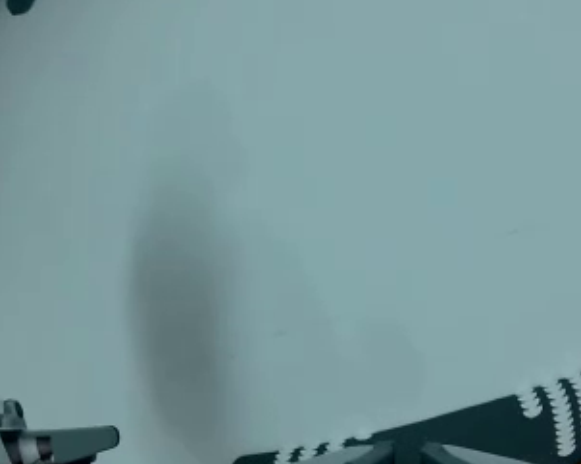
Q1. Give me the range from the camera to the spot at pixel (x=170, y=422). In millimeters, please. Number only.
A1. 720

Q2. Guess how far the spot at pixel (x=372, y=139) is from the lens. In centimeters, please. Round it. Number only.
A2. 54

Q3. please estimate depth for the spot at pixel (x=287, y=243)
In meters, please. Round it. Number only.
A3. 0.59

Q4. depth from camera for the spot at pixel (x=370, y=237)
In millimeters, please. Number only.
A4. 536

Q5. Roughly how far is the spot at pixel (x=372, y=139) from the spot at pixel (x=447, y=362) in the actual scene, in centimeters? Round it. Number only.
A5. 47

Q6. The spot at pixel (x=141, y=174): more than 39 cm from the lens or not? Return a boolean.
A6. True

